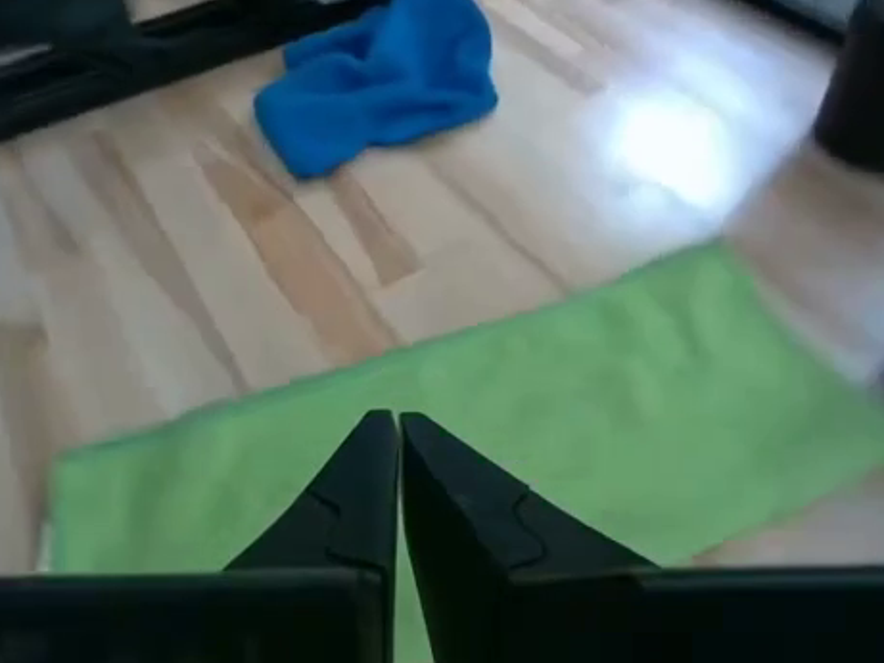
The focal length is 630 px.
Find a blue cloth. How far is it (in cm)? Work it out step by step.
Position in the image: (386, 81)
Endpoints: (257, 120), (489, 35)
Size in the image = √((489 - 257)² + (120 - 35)²) = 247 px
Real size ≈ 19.4 cm
Depth = focal length · real size / size in the image = 630 · 19.4 / 247 = 49.5 cm
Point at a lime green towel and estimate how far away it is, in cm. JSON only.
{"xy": [647, 399], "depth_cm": 32.8}
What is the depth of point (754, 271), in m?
0.38
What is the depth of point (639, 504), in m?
0.30
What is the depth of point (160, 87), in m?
0.52
